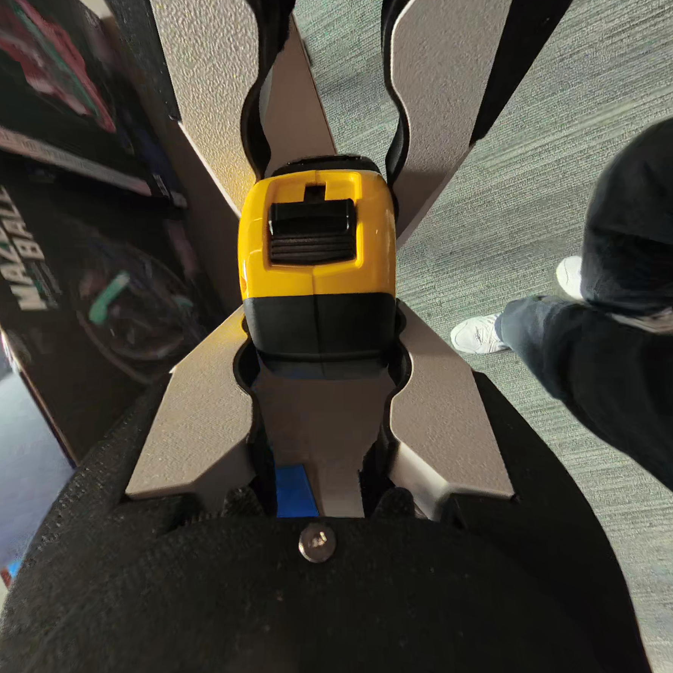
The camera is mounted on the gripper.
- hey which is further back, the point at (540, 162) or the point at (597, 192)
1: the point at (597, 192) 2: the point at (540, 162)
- 2
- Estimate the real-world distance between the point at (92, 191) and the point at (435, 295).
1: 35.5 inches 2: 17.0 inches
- 1
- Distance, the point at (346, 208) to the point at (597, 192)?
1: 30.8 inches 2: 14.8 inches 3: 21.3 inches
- 3
